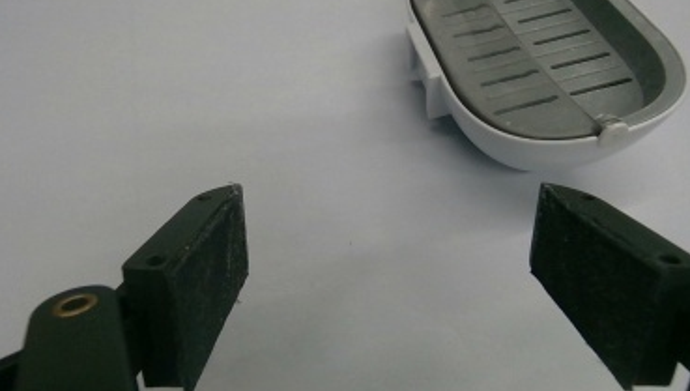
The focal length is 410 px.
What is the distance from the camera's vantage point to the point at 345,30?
0.222m

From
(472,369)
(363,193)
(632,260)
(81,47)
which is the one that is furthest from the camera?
(81,47)

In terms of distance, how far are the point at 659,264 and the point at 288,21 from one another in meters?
0.207

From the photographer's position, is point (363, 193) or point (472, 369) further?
point (363, 193)

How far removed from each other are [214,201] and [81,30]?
172 mm

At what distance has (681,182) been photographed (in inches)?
7.45

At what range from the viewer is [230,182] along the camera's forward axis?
0.521ft

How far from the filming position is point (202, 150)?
0.543ft

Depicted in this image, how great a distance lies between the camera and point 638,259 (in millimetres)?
68

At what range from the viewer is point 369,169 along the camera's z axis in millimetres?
171

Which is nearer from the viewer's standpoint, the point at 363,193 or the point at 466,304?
the point at 466,304

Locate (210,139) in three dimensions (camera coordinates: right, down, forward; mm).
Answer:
(-57, -24, 169)

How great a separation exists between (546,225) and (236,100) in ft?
0.467

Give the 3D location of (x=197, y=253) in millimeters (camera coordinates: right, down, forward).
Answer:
(-26, 10, 72)

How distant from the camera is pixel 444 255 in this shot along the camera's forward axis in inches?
6.01

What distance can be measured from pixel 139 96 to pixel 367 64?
0.361 ft

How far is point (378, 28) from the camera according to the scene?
228mm

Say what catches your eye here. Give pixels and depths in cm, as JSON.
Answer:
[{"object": "grey slotted insert", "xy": [531, 53], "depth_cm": 17.5}]
